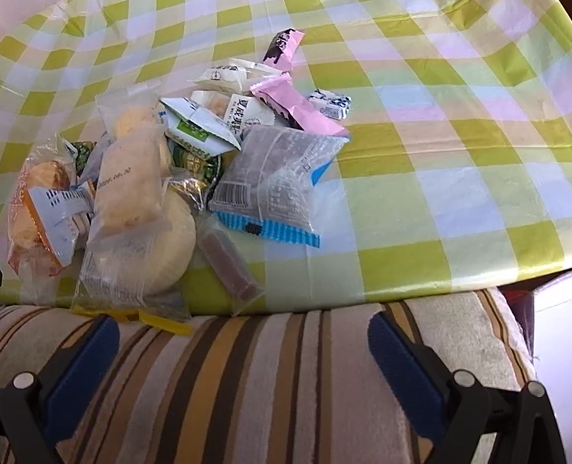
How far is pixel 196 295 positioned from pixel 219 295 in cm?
1.5

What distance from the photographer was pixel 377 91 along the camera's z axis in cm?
25.7

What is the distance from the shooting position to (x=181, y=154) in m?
0.209

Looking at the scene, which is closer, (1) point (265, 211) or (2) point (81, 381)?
(2) point (81, 381)

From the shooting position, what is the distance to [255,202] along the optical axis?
174 millimetres

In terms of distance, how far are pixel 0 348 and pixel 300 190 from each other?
22.6 centimetres

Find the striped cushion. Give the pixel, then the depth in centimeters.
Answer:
(246,399), 10.5 centimeters

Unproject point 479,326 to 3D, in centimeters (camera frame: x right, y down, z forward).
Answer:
(10.6, 5.0, 13.2)

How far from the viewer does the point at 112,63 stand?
384mm

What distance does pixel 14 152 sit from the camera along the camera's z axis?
11.83 inches

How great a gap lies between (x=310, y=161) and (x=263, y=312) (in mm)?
94

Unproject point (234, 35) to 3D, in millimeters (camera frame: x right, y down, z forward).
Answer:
(-65, -282, 362)

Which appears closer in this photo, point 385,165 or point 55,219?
point 55,219

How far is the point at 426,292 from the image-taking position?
0.165 meters

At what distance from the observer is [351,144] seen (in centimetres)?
22.4

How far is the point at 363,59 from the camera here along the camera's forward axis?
29.1 cm

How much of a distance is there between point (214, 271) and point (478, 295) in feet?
0.561

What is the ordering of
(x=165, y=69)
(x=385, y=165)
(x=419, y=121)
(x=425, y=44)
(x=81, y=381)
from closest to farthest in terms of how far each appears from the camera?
(x=81, y=381)
(x=385, y=165)
(x=419, y=121)
(x=425, y=44)
(x=165, y=69)
